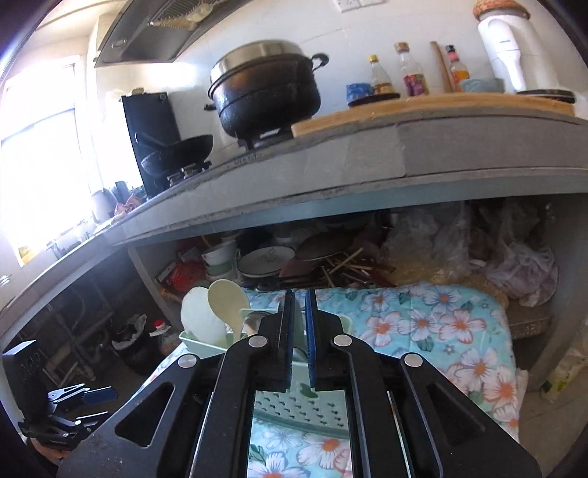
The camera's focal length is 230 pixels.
Quick one: depth of the spot at pixel (339,421)? Answer in a sentence.
It's roughly 16.4 cm from the lens.
The spot at pixel (201,315) from the spot at pixel (427,107), distance? Tell me briefly.
roughly 33.4 cm
What's the z-distance of the spot at pixel (201,315) from the camera? Tell me briefly.
About 23.3 cm from the camera.
Given the spot at pixel (250,141) and the spot at pixel (427,107), return the one farther from the camera. Tell me briefly.
Farther: the spot at pixel (250,141)
